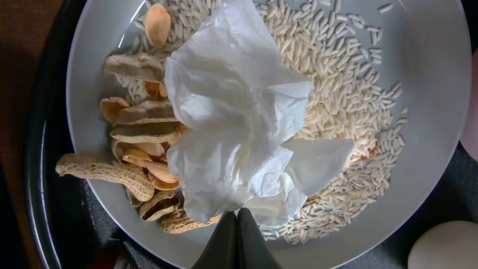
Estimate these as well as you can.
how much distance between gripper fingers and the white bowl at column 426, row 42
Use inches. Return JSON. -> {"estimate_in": 4.9}
